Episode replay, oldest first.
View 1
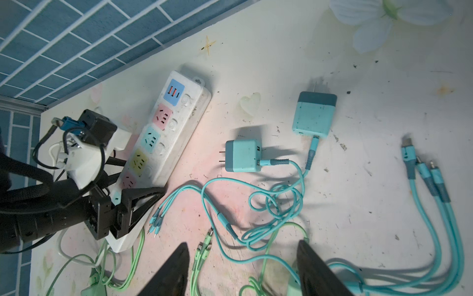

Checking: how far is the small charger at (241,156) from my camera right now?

221 mm

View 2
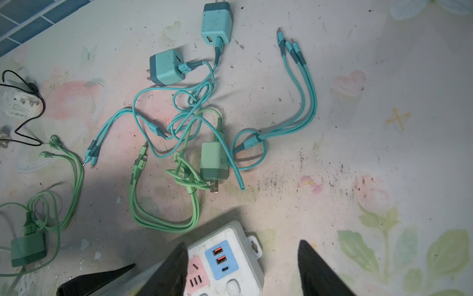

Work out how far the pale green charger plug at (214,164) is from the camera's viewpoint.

206 mm

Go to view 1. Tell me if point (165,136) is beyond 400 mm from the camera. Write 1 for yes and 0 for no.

0

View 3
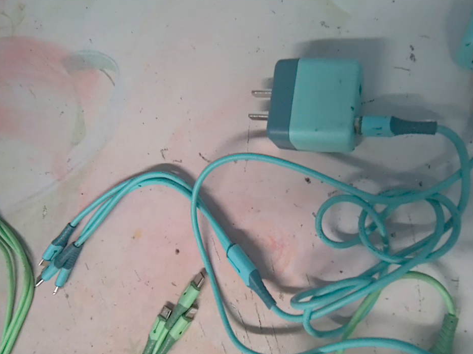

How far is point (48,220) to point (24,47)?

132 mm

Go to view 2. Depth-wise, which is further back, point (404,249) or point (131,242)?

point (131,242)

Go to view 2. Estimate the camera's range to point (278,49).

243 mm

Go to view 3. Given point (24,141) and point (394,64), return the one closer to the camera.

point (394,64)

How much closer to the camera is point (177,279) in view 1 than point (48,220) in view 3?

197 mm

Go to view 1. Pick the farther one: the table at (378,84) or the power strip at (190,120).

the power strip

